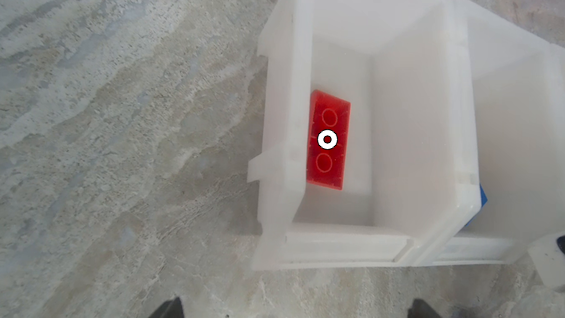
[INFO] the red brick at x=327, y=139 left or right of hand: right
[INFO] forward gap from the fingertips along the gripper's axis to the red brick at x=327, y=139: 13.0 cm
